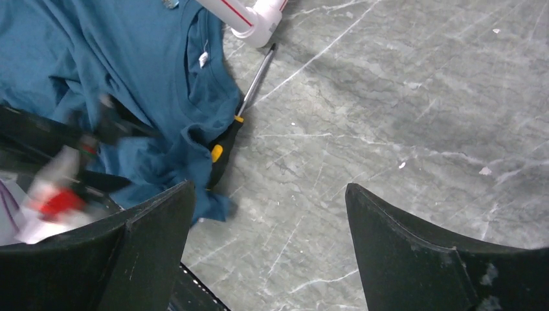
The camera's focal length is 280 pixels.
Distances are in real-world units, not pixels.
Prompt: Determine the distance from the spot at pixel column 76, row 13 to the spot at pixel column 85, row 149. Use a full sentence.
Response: The spot at pixel column 76, row 13 and the spot at pixel column 85, row 149 are 0.324 m apart.

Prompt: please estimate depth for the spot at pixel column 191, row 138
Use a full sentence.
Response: The depth of the spot at pixel column 191, row 138 is 0.362 m.

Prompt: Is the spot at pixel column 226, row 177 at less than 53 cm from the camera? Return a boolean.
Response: true

